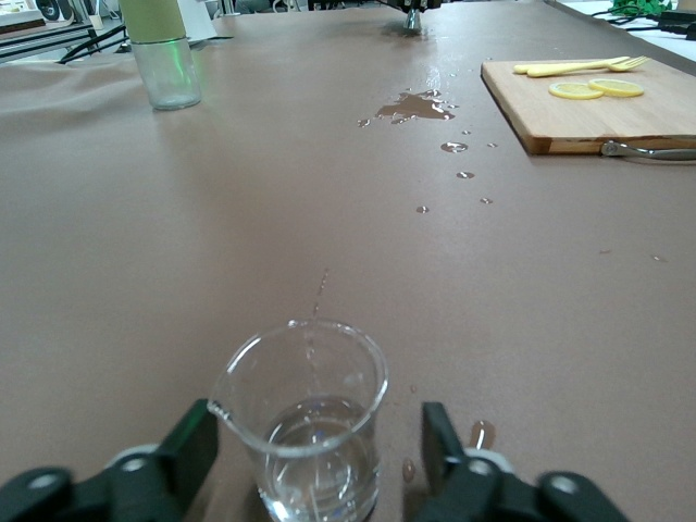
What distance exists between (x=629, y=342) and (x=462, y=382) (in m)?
0.086

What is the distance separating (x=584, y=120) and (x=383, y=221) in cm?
25.2

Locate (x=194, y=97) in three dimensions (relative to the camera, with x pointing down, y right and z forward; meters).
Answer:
(-0.233, -0.221, 0.590)

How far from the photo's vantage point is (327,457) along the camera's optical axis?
0.497 feet

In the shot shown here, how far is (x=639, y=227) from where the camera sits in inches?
11.01

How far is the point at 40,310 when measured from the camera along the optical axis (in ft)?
0.793

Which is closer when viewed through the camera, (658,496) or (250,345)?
(658,496)

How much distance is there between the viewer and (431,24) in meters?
1.132

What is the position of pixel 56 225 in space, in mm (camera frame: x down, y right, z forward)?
(-29, -229, 324)

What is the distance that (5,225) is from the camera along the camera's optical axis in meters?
0.328

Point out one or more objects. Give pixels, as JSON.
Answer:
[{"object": "glass beaker", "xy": [305, 419]}]

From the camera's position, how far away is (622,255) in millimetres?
257

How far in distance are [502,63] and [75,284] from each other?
2.024 feet

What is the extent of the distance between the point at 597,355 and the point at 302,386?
13.7 cm

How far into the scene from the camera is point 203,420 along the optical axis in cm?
13.9

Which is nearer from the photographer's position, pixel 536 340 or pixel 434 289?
pixel 536 340

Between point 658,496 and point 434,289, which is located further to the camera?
point 434,289

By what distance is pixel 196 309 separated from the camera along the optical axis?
0.237 m
